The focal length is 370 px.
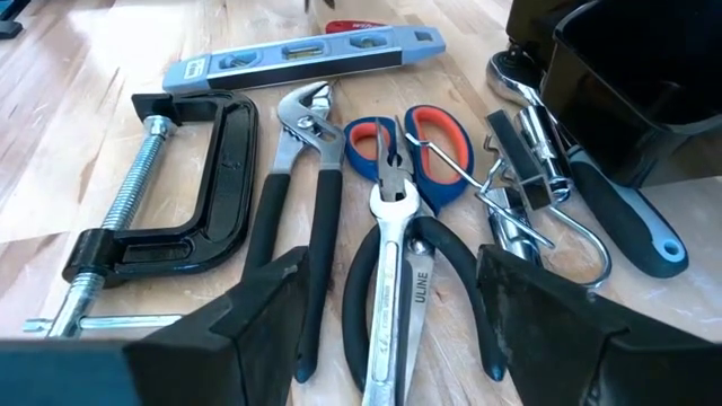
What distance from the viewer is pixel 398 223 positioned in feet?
0.586

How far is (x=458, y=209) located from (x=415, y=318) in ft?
0.247

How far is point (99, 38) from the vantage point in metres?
0.365

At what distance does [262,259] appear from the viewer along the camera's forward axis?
0.186m

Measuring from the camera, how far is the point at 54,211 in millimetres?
216

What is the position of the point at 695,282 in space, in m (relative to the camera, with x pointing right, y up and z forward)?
(0.165, -0.040, 0.179)

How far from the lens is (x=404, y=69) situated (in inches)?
12.35

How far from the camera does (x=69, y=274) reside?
0.548 ft

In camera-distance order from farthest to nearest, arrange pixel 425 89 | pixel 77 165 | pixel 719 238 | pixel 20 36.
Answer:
pixel 20 36
pixel 425 89
pixel 77 165
pixel 719 238

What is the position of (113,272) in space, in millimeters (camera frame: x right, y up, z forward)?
(-117, -34, 172)

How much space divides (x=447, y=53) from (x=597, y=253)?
0.219 meters

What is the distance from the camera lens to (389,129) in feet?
0.797

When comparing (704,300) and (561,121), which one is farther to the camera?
(561,121)

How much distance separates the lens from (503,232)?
0.589 ft

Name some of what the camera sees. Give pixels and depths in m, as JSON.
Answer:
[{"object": "small level", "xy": [305, 55], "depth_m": 0.291}, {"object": "silver wrench", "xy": [388, 299], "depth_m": 0.157}, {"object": "black C-clamp", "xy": [230, 186], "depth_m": 0.213}]

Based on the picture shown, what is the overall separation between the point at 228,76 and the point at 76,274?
0.581 ft

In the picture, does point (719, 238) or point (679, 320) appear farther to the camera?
point (719, 238)

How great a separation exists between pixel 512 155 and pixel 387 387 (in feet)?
0.456
